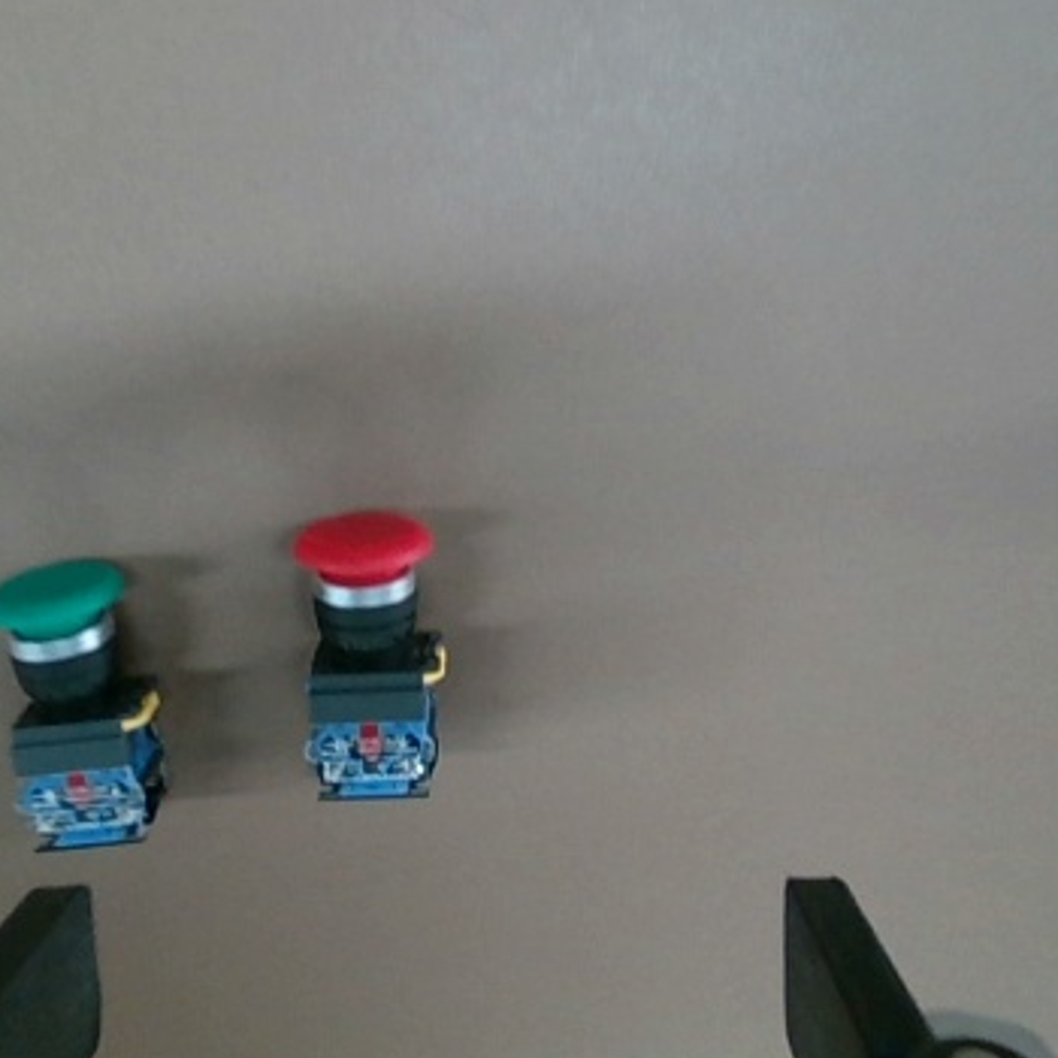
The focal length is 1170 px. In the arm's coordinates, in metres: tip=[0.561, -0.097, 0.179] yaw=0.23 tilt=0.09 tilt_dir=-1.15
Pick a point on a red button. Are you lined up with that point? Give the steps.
Red button: at (361, 548)
Going straight down, the gripper lands at: (463, 545)
Offset right in the image: about -0.028 m
Offset up in the image: about 0.007 m
Image right, in the arm's axes = (cos(yaw), sin(yaw)) = (cos(0.23), sin(0.23)) = (0.974, 0.228)
Image up, in the arm's axes = (-sin(yaw), cos(yaw)) = (-0.228, 0.974)
Move = offset right * image right + offset up * image up = -0.028 * (0.974, 0.228) + 0.007 * (-0.228, 0.974) = (-0.029, 0.000) m
Target = tip + move = (0.561, -0.097) + (-0.029, 0.000) = (0.532, -0.097) m
Length of the move = sqrt((-0.029)^2 + 0.000^2) = 0.029 m
Lined up (within 0.02 m)? 0.029 >= 0.02, so no
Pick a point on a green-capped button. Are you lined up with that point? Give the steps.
Green-capped button: at (43, 606)
Going straight down, the gripper lands at: (463, 545)
Offset right in the image: about -0.116 m
Offset up in the image: about -0.007 m
Image right, in the arm's axes = (cos(yaw), sin(yaw)) = (cos(0.23), sin(0.23)) = (0.974, 0.228)
Image up, in the arm's axes = (-sin(yaw), cos(yaw)) = (-0.228, 0.974)
Move = offset right * image right + offset up * image up = -0.116 * (0.974, 0.228) + (-0.007) * (-0.228, 0.974) = (-0.111, -0.033) m
Target = tip + move = (0.561, -0.097) + (-0.111, -0.033) = (0.450, -0.130) m
Length of the move = sqrt((-0.111)^2 + (-0.033)^2) = 0.116 m
Lined up (within 0.02 m)? 0.116 >= 0.02, so no
